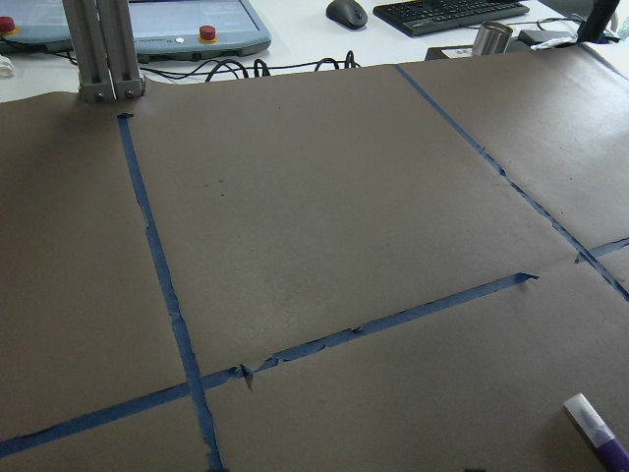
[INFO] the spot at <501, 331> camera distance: 388 mm
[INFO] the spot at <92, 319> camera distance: 348 mm
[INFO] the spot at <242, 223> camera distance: 436 mm
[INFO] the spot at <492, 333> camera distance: 386 mm
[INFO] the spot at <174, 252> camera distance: 402 mm
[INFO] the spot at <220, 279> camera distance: 388 mm
